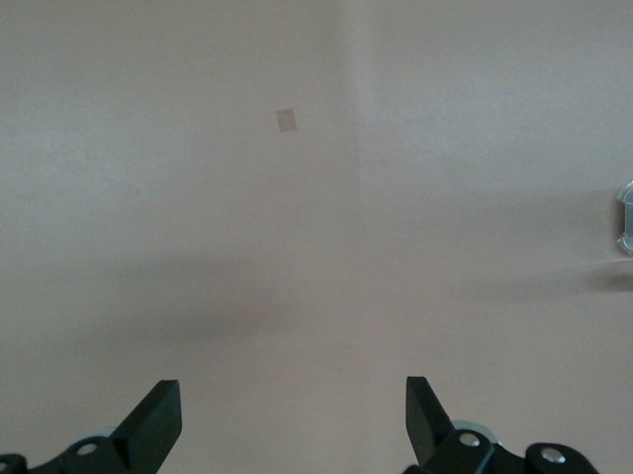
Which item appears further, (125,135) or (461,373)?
(461,373)

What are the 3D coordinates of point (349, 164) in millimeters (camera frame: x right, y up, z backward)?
(43, 110, -546)

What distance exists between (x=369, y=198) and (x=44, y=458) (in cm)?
66.3

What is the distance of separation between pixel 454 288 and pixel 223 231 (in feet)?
1.159

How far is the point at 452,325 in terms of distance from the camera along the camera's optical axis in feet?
1.903

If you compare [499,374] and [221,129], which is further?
[499,374]

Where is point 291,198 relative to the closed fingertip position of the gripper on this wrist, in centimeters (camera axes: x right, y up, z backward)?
(-3.0, 12.3, -38.9)

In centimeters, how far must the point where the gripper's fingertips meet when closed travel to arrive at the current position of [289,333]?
42.7

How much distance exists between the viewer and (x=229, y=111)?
1.757 ft

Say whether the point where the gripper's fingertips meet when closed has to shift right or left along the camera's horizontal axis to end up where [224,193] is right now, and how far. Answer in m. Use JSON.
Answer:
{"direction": "left", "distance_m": 0.127}

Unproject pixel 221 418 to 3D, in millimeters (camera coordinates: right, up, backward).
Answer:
(-156, -281, -604)

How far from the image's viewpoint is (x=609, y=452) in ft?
2.003

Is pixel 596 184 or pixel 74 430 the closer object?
pixel 596 184

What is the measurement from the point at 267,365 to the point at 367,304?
18.1cm

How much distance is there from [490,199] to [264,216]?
327 millimetres

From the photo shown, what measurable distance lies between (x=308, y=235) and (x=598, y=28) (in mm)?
488

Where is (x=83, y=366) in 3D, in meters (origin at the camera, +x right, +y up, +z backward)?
(-0.368, -0.196, -0.592)

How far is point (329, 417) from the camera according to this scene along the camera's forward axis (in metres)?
0.602

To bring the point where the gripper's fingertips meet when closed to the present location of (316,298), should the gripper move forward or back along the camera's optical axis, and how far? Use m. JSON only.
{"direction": "forward", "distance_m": 0.410}

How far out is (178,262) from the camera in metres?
0.567

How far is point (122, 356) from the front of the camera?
0.589 m

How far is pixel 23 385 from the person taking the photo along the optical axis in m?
0.596

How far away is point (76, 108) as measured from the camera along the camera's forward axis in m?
0.535

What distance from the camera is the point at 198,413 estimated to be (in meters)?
0.602

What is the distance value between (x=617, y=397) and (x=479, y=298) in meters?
0.278
